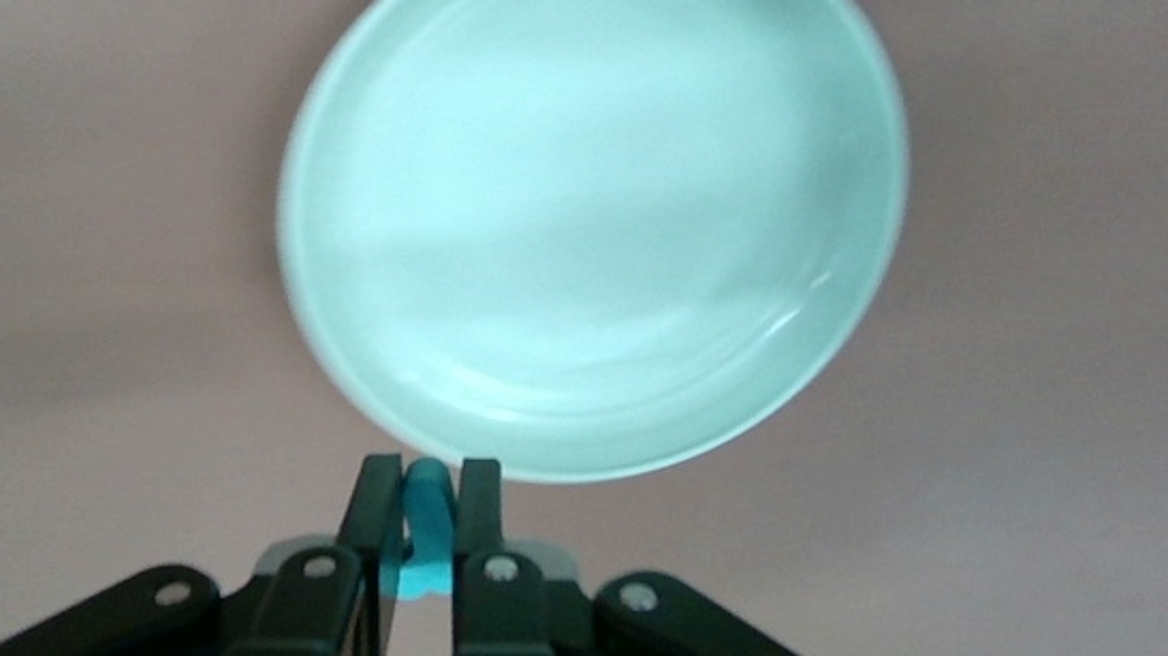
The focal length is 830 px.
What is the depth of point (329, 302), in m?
0.270
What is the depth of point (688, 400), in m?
0.305
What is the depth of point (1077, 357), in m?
0.330
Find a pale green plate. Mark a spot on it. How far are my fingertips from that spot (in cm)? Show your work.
Where the fingertips would meet: pixel (435, 507), depth ≈ 16.4 cm
Pale green plate: pixel (596, 172), depth ≈ 27.8 cm
Forward = object depth - fingertip depth = 27.8 - 16.4 = 11.4 cm
Right of the fingertips ≈ 4.7 cm
Down from the fingertips ≈ -7.1 cm
Distance = √(forward² + right² + down²) = √(11.4² + 4.7² + (-7.1)²) = 14.2 cm
